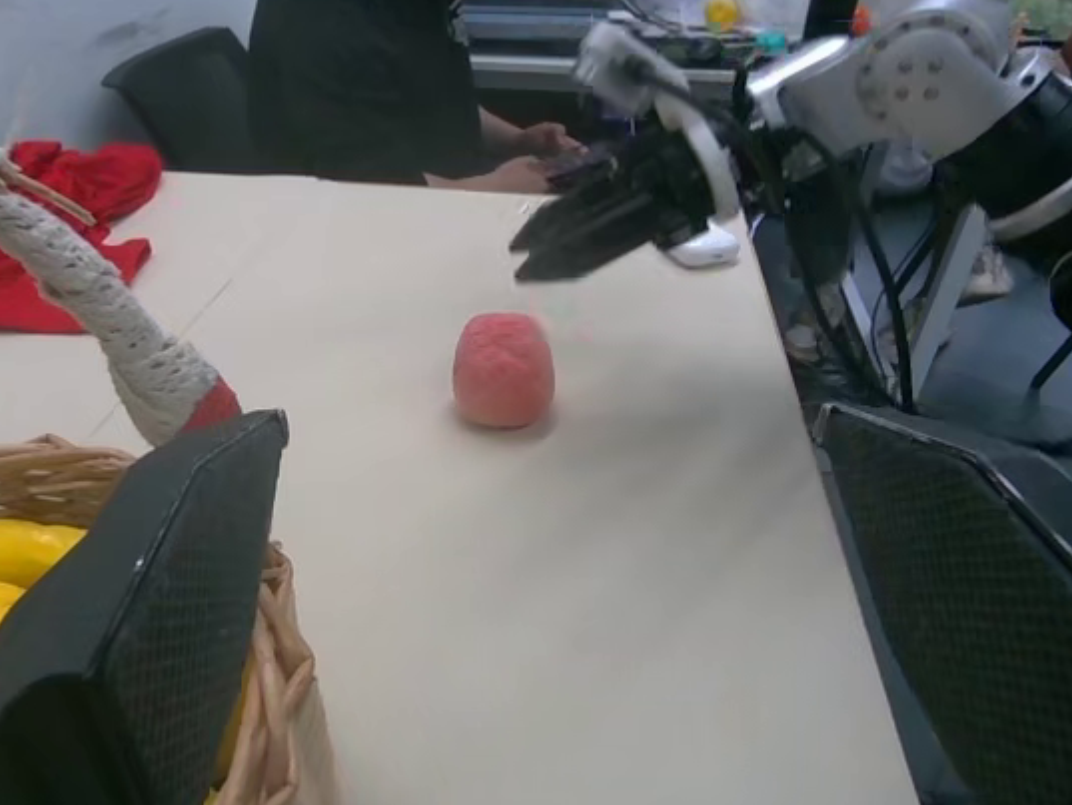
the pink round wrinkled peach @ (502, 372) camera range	417 mm.
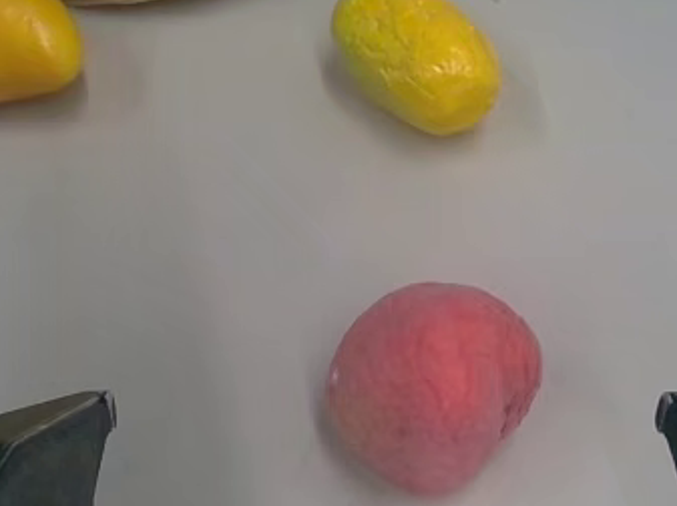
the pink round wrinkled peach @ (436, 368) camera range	203 mm.
